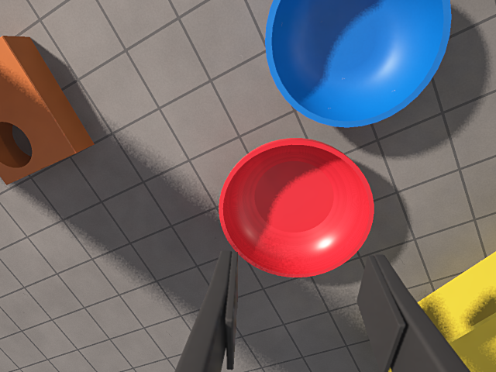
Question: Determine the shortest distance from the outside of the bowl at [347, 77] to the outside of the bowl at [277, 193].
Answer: 0.011 metres

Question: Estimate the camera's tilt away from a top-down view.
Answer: 23 degrees

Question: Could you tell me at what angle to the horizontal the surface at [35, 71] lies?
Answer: 90 degrees

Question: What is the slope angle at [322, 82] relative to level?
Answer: 28 degrees

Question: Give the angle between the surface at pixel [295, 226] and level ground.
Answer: 0 degrees

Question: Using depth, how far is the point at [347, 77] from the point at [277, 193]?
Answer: 0.078 metres

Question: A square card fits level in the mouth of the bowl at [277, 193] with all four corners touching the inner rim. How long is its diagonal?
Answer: 0.082 metres

